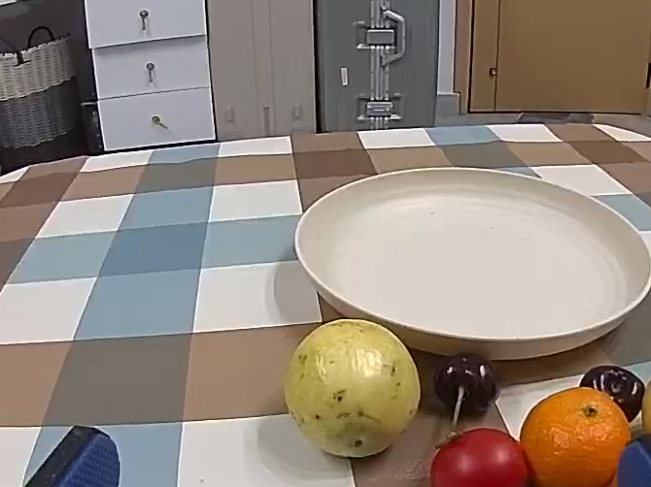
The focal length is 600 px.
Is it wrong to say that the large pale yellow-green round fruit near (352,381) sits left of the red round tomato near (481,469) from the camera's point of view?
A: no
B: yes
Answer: A
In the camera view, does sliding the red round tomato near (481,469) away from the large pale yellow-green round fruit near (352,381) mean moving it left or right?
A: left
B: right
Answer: B
